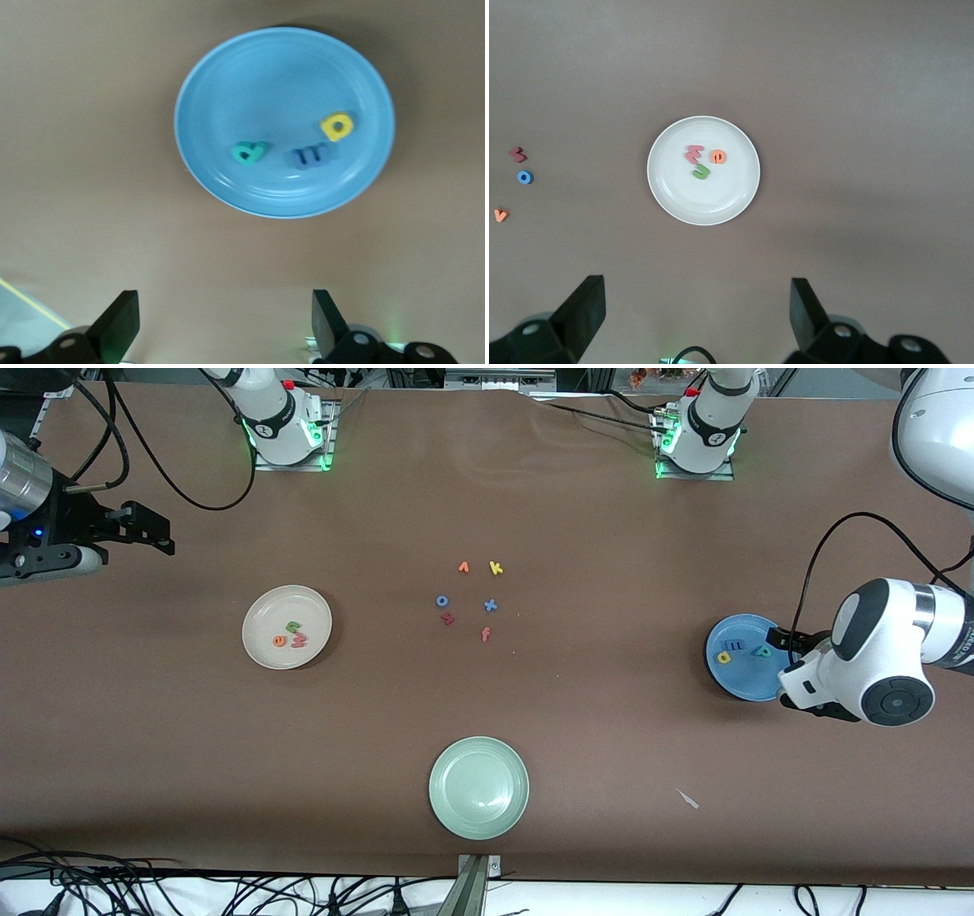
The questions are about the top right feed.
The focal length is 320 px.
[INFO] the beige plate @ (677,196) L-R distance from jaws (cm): left: 7
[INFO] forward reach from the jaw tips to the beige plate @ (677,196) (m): 0.42
